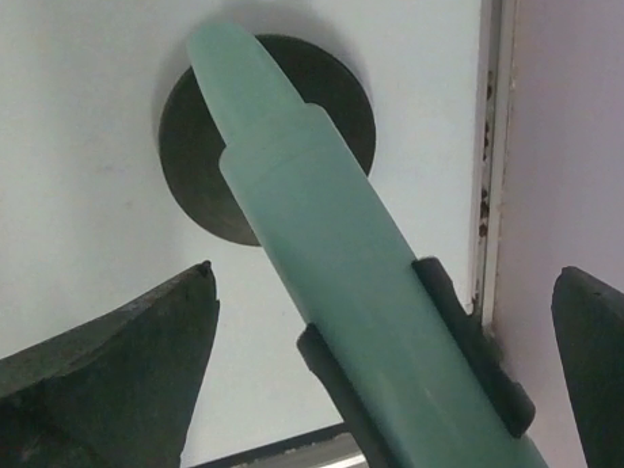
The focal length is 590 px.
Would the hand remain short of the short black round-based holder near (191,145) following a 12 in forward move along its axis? no
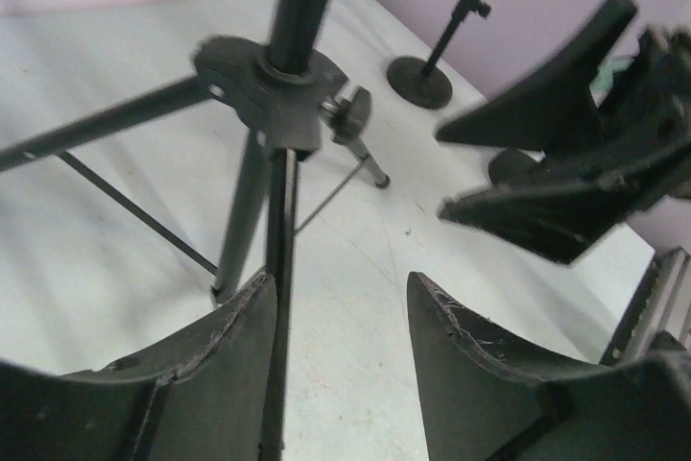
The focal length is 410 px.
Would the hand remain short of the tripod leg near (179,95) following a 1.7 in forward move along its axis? yes
